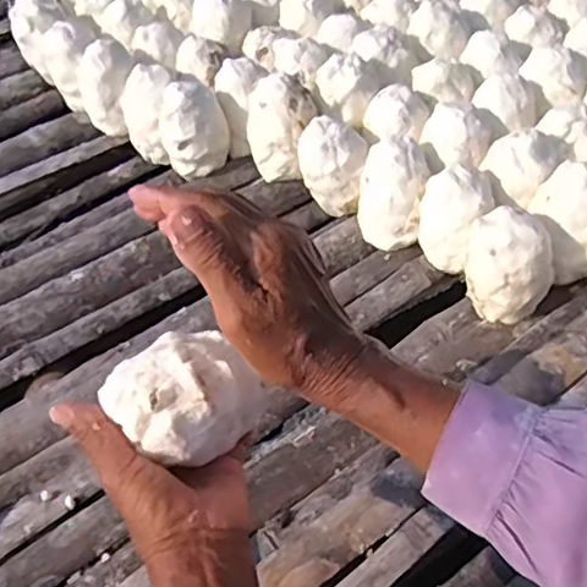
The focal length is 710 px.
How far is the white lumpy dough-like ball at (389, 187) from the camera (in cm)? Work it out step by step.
Edge pixels: (404, 136), (379, 249)
Real size ≈ 12.6 cm
Size in pixels = √((404 - 379)² + (249 - 136)²) = 116 px
Depth = focal length · real size / size in pixels = 710 · 12.6 / 116 = 77.1 cm
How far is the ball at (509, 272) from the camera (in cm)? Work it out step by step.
Edge pixels: (509, 206), (509, 324)
Real size ≈ 11.4 cm
Size in pixels = 324 - 206 = 118 px
Depth = focal length · real size / size in pixels = 710 · 11.4 / 118 = 68.6 cm
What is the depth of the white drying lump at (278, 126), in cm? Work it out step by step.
Edge pixels: (292, 76), (265, 181)
Real size ≈ 12.5 cm
Size in pixels = √((292 - 265)² + (181 - 76)²) = 108 px
Depth = focal length · real size / size in pixels = 710 · 12.5 / 108 = 82.2 cm
